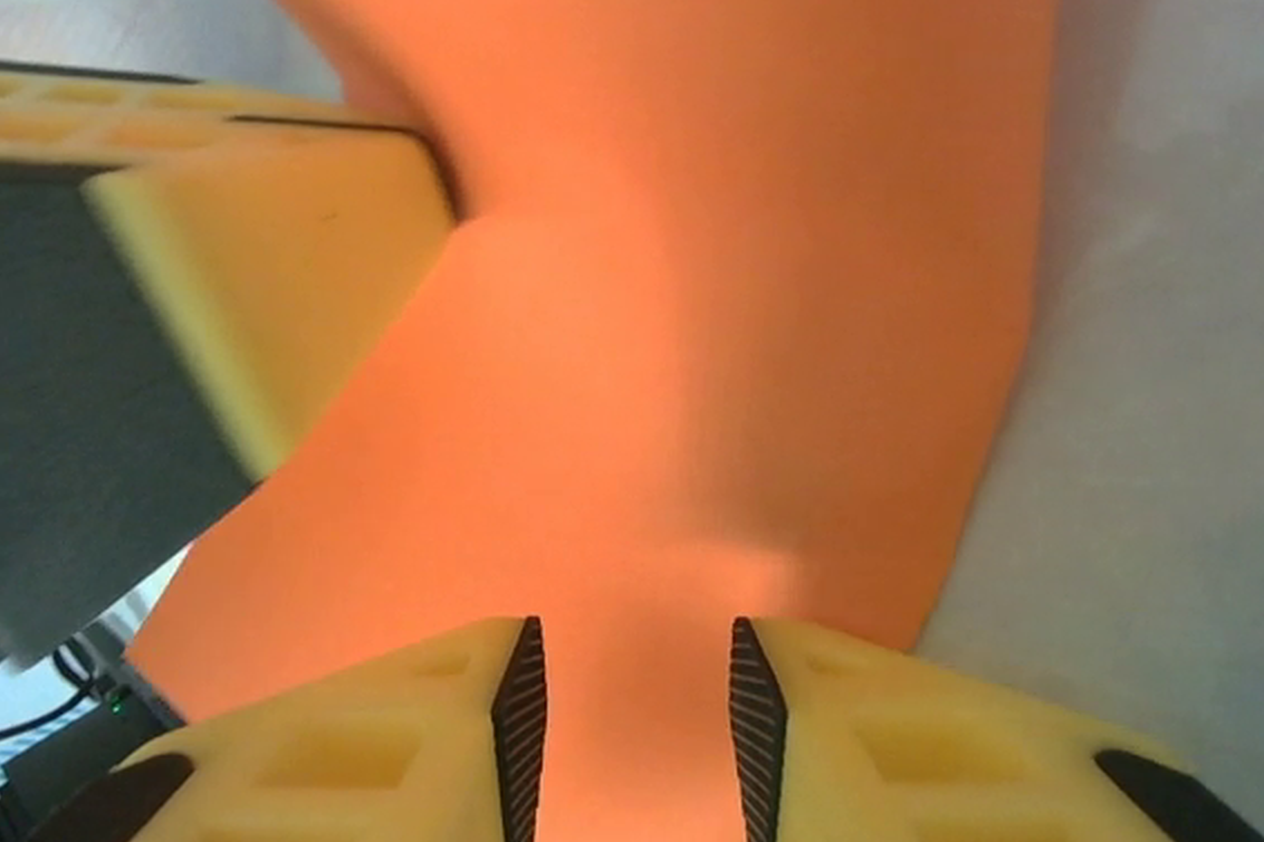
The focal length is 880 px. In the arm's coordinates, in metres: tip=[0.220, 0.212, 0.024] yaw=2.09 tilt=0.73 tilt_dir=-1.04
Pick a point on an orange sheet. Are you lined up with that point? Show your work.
Orange sheet: pixel (720, 41)
Spot straight below the gripper: (733, 575)
Offset right in the picture ≈ -0.003 m
Offset up in the picture ≈ 0.061 m
Picture right, in the arm's axes = (cos(yaw), sin(yaw)) = (cos(2.09), sin(2.09)) = (-0.496, 0.868)
Picture up, in the arm's axes = (-sin(yaw), cos(yaw)) = (-0.868, -0.496)
Move = offset right × picture right + offset up × picture up = -0.003 × (-0.496, 0.868) + 0.061 × (-0.868, -0.496) = (-0.051, -0.033) m
Goal = tip + move = (0.220, 0.212) + (-0.051, -0.033) = (0.169, 0.179) m
Distance to move = √((-0.051)² + (-0.033)²) = 0.061 m
Lined up (within 0.02 m)? 0.061 ≥ 0.02, so no
